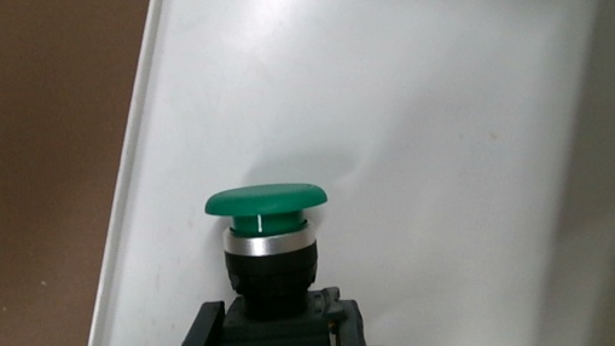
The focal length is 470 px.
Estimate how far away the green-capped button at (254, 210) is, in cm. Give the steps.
True size ≈ 3.0 cm
Edge pixels: (212, 214), (313, 206)
Size in pixels = sqrt((313 - 212)^2 + (214 - 206)^2) = 101 px
Depth = focal length * true size / size in pixels = 470 * 3.0 / 101 = 14.0 cm
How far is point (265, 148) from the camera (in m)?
0.172
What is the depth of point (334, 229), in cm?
17.4
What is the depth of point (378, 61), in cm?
17.4
